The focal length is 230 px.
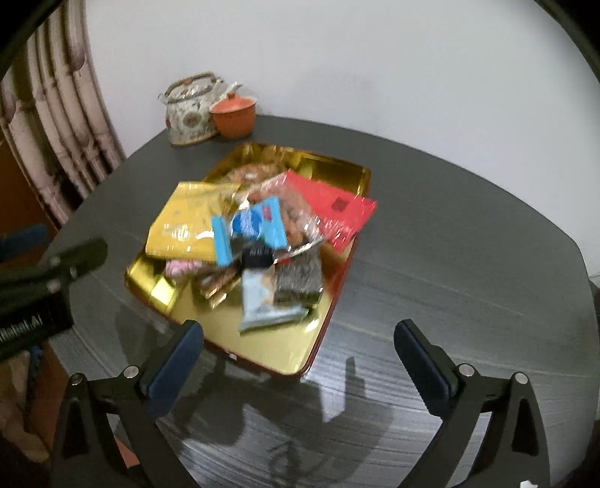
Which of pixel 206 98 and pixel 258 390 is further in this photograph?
pixel 206 98

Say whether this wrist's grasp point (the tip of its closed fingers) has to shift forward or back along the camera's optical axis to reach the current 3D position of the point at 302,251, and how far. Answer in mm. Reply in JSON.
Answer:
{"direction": "forward", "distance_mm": 41}

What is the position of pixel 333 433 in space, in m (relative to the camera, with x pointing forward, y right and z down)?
(0.141, 0.028, 0.141)

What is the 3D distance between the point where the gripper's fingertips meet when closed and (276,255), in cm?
5.4

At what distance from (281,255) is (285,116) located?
1.349 ft

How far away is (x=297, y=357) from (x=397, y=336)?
0.101 metres

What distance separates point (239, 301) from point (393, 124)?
41.5 centimetres

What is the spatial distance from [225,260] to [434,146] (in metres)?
0.439

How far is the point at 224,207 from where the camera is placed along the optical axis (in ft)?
0.658

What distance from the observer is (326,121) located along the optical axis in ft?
1.386

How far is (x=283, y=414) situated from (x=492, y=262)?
0.311 meters

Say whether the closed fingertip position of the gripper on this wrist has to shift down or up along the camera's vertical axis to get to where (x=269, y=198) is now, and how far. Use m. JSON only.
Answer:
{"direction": "up", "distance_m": 0.082}

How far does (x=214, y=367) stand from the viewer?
17.1 cm

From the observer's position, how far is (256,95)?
42.0 centimetres

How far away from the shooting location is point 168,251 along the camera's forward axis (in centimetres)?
16.8

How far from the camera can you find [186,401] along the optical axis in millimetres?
150

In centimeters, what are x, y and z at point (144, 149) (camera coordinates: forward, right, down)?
(39.8, -34.7, -23.6)

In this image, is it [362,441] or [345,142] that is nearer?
[362,441]

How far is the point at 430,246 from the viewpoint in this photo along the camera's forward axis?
0.246 m

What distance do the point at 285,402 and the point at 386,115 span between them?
1.543 feet

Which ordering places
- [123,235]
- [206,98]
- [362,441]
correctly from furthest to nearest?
[206,98]
[123,235]
[362,441]

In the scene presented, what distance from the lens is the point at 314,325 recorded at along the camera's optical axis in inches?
7.61

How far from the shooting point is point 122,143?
2.254 feet

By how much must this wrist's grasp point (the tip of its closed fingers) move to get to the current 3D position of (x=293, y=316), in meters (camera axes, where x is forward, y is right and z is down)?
(0.055, -0.005, 0.014)

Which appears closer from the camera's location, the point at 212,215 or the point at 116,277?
the point at 212,215

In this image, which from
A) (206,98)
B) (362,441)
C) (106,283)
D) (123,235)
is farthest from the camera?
(206,98)

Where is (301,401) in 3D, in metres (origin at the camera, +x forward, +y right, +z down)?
(0.158, 0.003, 0.116)
